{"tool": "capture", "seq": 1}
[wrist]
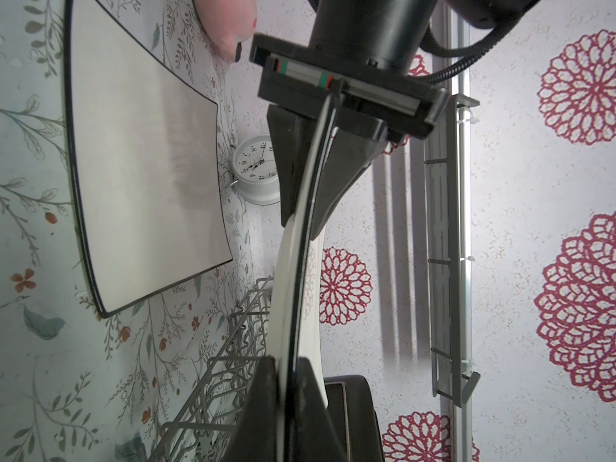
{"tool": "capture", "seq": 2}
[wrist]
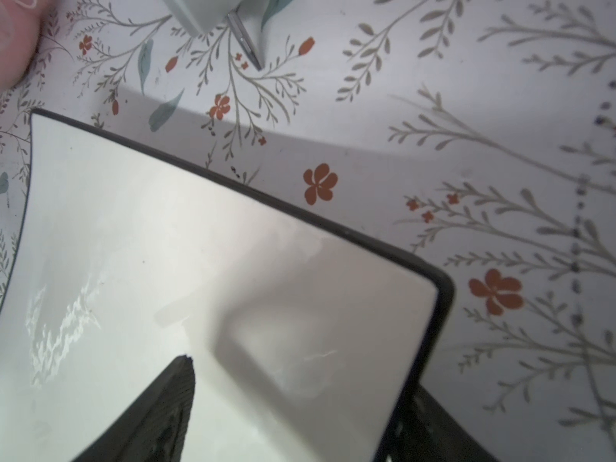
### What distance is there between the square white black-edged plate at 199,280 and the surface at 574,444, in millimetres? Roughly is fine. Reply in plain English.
The straight-line distance between the square white black-edged plate at 199,280 and the surface at 574,444 is 136 millimeters.

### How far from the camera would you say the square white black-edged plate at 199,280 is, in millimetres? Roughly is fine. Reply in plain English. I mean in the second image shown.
Judging by eye, the square white black-edged plate at 199,280 is 108 millimeters from the camera.

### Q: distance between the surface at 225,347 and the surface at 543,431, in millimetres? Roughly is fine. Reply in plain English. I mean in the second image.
The actual distance between the surface at 225,347 and the surface at 543,431 is close to 109 millimeters.

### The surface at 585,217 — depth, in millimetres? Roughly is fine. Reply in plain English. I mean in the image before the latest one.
Looking through the camera, the surface at 585,217 is about 514 millimeters away.

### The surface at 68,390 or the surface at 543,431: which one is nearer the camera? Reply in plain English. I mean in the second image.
The nearer to the camera, of the surface at 68,390 and the surface at 543,431, is the surface at 543,431.

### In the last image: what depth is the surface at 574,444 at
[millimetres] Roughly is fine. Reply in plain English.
The depth of the surface at 574,444 is 88 millimeters.

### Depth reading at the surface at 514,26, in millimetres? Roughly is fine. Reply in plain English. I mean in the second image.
The surface at 514,26 appears at a camera distance of 98 millimeters.

